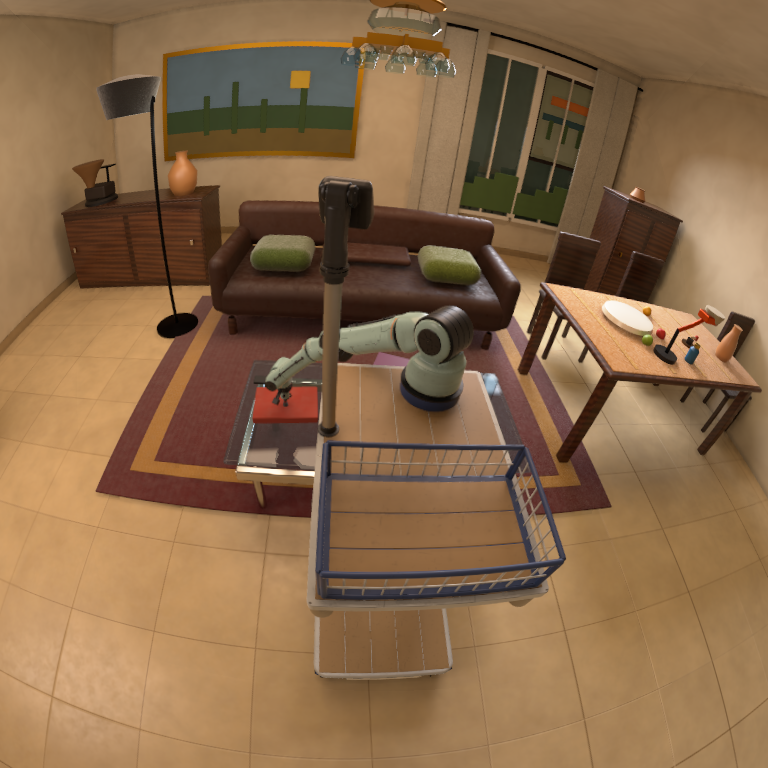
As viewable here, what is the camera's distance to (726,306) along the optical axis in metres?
2.62

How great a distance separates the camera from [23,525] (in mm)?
1358

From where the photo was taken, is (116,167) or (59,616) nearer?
(59,616)

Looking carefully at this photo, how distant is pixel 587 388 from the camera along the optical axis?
111.17 inches

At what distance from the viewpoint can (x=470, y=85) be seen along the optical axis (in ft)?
11.08

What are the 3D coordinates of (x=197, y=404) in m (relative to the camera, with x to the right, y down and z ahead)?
(-1.140, 0.125, 2.203)

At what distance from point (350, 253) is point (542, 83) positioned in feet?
10.78

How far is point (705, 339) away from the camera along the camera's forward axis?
224.1cm

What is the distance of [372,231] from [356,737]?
3.23m

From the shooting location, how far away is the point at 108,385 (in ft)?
7.34

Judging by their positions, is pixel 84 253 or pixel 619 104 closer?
pixel 84 253

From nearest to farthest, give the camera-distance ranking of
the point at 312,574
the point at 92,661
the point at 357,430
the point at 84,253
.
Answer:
1. the point at 312,574
2. the point at 357,430
3. the point at 92,661
4. the point at 84,253

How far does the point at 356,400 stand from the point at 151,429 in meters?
1.64

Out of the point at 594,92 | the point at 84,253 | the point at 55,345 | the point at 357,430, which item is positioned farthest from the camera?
the point at 594,92

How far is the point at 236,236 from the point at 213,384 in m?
1.19

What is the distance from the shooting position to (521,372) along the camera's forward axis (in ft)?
9.19

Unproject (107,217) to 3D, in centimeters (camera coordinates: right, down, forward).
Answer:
(-257.0, -154.8, 276.8)

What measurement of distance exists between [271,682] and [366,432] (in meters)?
1.13

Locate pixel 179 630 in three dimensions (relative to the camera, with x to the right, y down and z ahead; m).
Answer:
(-0.847, 1.020, 1.239)

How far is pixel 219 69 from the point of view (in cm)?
310.6

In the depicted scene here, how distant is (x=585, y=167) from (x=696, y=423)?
11.017 ft

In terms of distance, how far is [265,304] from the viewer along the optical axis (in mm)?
2585

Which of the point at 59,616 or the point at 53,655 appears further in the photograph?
the point at 59,616
